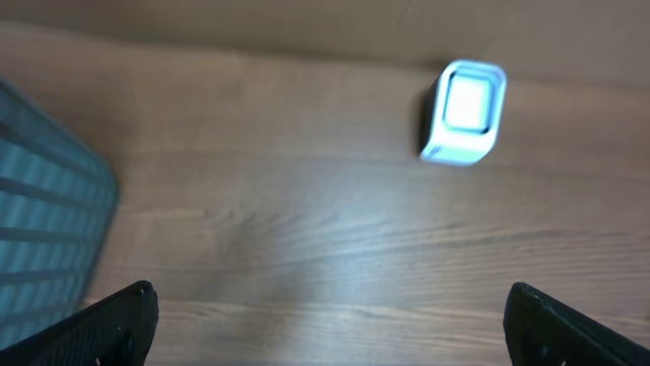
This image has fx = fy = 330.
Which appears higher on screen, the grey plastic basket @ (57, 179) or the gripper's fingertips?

the grey plastic basket @ (57, 179)

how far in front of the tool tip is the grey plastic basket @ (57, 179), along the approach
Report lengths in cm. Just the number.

20.9

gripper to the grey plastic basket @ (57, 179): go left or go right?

left

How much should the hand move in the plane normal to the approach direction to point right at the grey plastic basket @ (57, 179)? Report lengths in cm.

left: 25.6, down: 6.0

